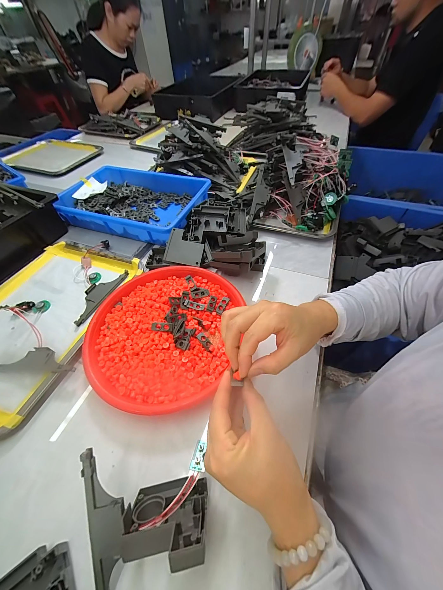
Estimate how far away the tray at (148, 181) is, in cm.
58.3
